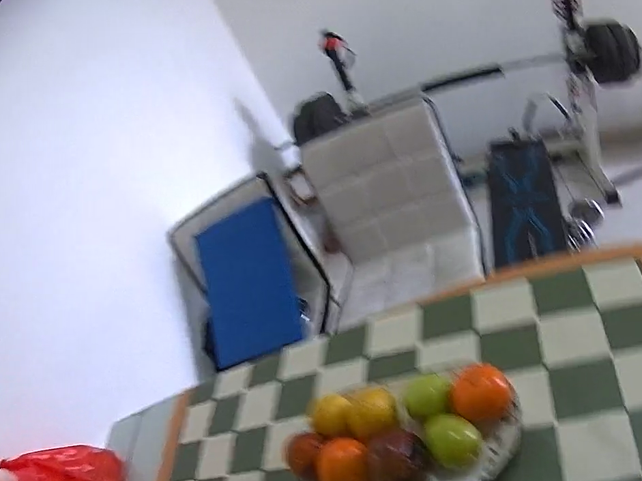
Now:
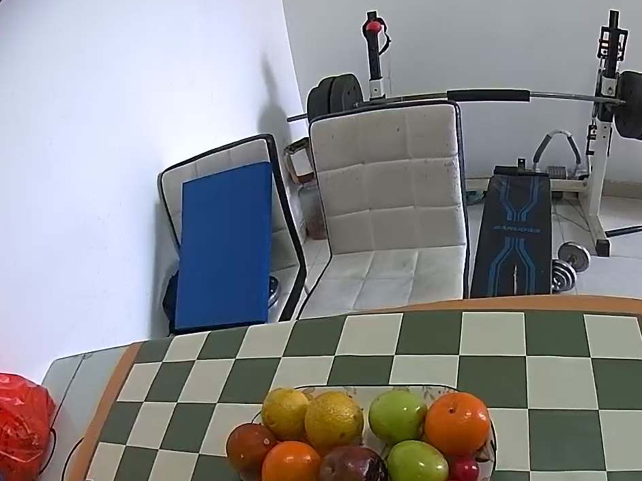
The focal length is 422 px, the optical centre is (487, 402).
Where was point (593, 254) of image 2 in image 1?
[604, 206]
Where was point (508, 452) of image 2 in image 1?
[532, 409]
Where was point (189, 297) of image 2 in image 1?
[227, 336]
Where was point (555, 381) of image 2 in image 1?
[567, 337]
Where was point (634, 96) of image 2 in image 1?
[601, 46]
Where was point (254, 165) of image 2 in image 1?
[255, 204]
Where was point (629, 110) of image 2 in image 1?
[601, 61]
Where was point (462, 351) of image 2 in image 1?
[478, 328]
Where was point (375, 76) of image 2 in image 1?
[349, 89]
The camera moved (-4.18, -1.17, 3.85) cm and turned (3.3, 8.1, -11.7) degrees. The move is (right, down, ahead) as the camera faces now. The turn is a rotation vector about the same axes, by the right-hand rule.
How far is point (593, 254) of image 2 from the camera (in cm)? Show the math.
In image 1: (604, 206)
Lens distortion: too large to triangulate
Depth by eye: about 178.0 cm
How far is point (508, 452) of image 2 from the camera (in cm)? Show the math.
In image 1: (532, 409)
Lens distortion: small
Without the rotation = (532, 409) rotated by (-3.3, -8.1, 11.7) degrees = (468, 436)
Disparity in x = 468 - 508 = -40 px
Pixels from centre = 468 - 487 = -19 px
Depth = (focal length * move right - pixels from centre * move ahead) / disparity = (422 * (-4.18) - (-19) * 3.85) / (-40) = (-1763.96 - (-73.15)) / (-40) = -1690.81 / (-40) = 42.3 cm
